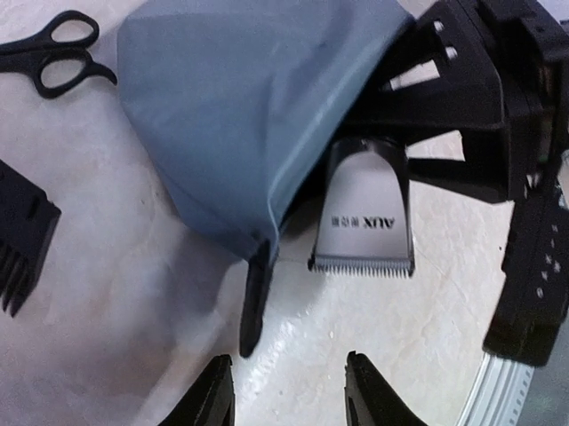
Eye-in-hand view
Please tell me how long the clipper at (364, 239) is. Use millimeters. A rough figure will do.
Roughly 56mm
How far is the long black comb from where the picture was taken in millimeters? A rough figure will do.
Roughly 87mm
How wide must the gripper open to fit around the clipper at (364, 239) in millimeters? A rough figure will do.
Roughly 35mm
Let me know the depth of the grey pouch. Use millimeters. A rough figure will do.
Roughly 100mm
